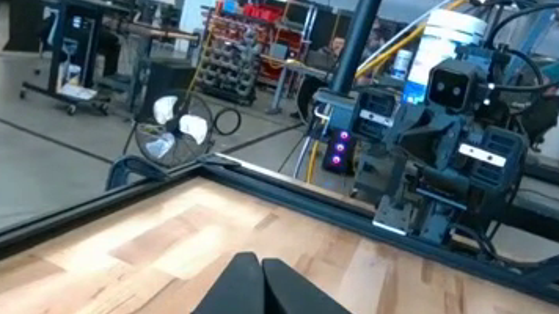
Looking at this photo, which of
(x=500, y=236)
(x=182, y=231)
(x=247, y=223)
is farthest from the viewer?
(x=500, y=236)

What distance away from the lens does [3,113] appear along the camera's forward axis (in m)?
2.636

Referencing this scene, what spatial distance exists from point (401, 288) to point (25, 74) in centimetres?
358.0

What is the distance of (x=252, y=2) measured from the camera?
12.087ft

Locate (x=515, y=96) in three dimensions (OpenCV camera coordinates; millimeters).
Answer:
(237, -60, 549)

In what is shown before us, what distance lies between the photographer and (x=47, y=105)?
9.637 ft

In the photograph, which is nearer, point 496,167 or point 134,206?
point 134,206

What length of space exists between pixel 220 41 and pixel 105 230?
3205 mm

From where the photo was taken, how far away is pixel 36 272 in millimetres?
336

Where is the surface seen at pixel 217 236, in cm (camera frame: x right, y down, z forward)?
(-5.7, 7.2, 45.4)

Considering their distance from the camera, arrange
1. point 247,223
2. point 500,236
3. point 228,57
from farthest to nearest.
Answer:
point 228,57 → point 500,236 → point 247,223

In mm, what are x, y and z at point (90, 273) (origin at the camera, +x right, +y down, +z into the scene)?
(-138, 85, 352)

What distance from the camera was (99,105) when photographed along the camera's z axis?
3130 millimetres

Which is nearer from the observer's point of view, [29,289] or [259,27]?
[29,289]

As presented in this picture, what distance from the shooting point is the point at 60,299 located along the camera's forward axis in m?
0.319

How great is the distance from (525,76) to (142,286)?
1.433 ft

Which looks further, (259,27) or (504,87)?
(259,27)

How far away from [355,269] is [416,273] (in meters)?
0.064

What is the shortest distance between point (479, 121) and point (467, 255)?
137 millimetres

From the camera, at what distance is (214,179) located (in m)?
0.583

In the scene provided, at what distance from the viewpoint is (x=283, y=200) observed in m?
0.562

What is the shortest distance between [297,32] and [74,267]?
3454 millimetres

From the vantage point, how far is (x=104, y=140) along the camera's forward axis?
2660mm
